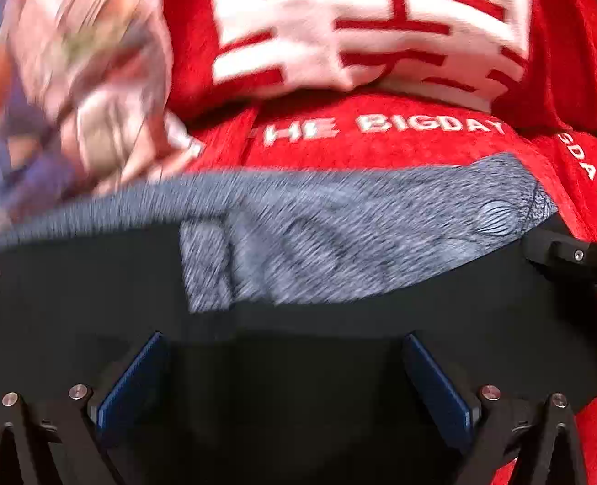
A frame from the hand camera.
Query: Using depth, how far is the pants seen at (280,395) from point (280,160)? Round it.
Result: 0.17 m
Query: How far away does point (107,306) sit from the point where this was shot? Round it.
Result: 0.13 m
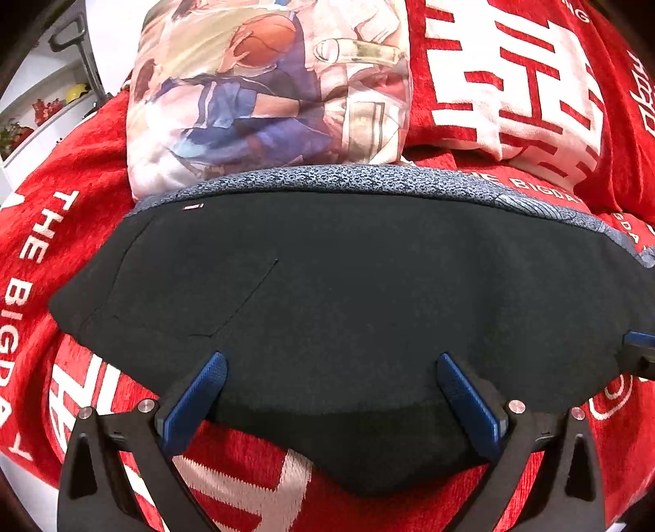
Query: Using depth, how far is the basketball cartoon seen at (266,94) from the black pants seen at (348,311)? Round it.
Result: 0.20 m
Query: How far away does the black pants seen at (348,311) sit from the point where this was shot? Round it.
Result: 0.12 m
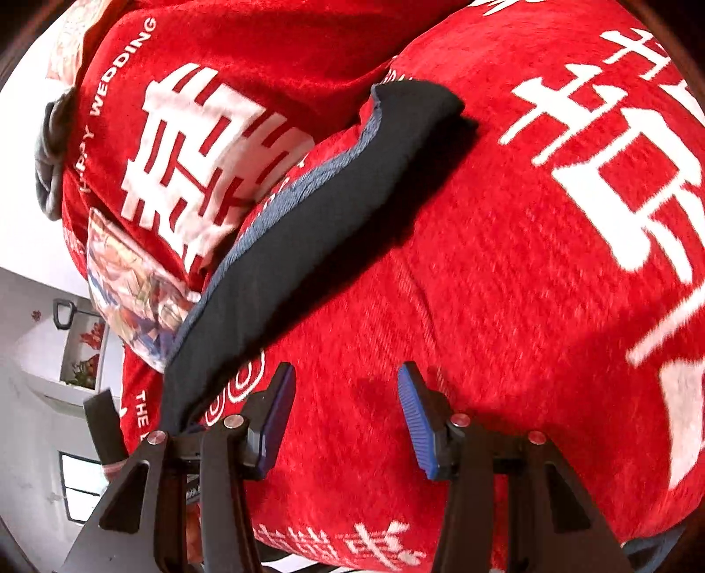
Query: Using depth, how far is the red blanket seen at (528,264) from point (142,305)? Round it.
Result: 0.62 m
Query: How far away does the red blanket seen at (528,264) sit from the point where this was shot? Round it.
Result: 0.09 m
